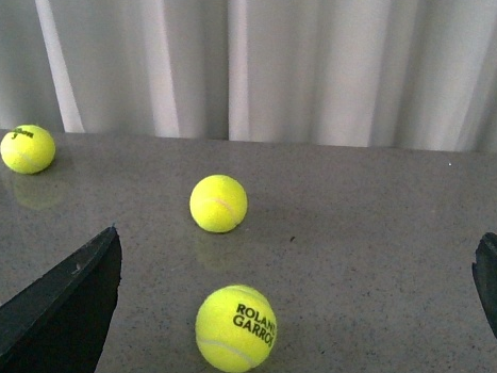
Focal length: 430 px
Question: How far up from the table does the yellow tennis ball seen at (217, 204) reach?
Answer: Its top is 6.5 centimeters up.

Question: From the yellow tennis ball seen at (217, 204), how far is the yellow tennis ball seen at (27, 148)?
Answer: That's roughly 29.4 centimeters.

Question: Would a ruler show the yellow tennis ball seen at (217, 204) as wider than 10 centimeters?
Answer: No

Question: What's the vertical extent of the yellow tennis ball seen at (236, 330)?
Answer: It stands 6.8 centimeters high.

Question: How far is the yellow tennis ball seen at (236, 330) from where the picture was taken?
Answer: Looks like 32.9 centimeters.

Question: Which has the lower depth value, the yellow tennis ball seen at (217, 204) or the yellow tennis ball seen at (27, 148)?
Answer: That would be the yellow tennis ball seen at (217, 204).

